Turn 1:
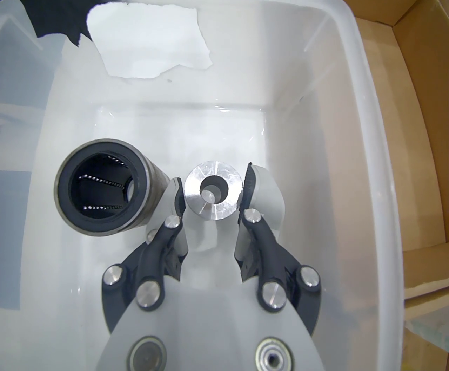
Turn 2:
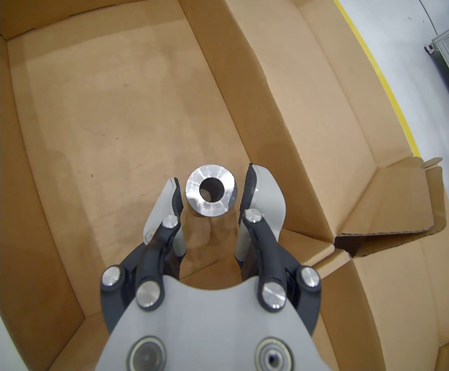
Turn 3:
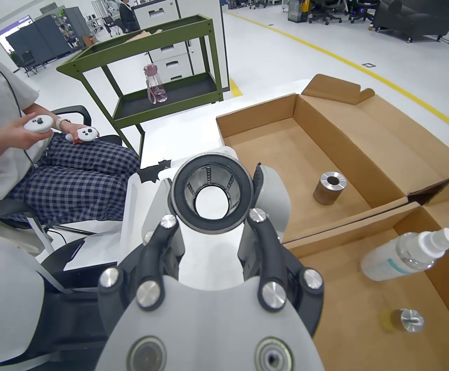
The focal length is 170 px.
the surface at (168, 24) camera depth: 0.901 m
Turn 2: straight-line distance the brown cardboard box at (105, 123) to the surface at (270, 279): 0.189 m
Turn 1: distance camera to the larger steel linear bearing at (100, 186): 0.113 m
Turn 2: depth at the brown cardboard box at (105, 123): 0.162 m
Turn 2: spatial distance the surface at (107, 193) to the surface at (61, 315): 0.101 m
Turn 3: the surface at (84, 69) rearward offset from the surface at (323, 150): 0.358 m
